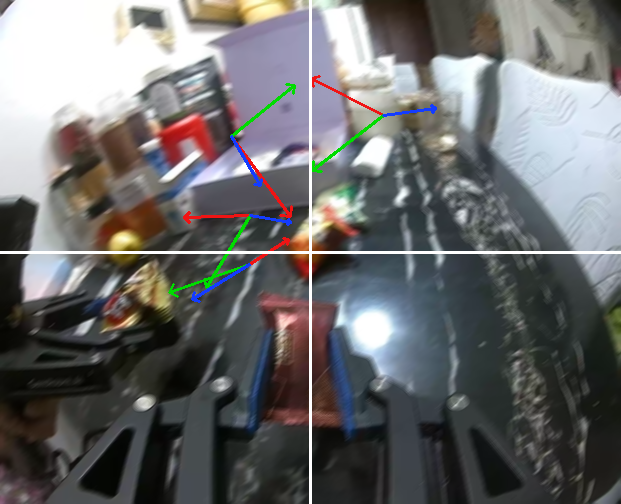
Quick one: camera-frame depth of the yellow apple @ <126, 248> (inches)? 12.2
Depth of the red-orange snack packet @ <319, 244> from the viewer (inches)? 9.0
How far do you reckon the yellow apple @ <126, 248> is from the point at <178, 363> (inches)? 8.7
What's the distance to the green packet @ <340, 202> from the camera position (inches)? 11.5
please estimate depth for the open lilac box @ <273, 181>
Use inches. 12.8
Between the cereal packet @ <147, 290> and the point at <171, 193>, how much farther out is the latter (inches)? 7.0
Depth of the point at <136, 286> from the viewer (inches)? 5.6
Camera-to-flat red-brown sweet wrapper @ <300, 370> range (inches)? 4.0
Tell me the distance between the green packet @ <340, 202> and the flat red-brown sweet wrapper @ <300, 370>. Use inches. 8.7
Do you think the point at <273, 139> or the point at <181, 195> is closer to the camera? point at <181, 195>
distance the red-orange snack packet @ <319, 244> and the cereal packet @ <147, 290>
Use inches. 5.8
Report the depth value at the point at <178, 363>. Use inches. 7.4
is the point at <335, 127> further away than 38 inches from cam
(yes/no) no
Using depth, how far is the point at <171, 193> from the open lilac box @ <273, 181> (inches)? 5.8
